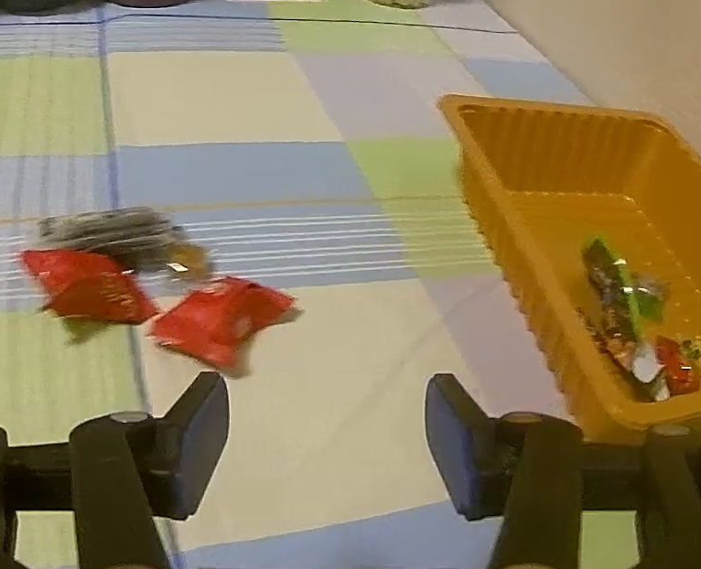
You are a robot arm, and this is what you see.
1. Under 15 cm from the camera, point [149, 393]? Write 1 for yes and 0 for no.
0
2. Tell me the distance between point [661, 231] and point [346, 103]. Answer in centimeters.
~27.6 cm
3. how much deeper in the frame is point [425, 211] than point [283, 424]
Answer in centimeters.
~14.1 cm
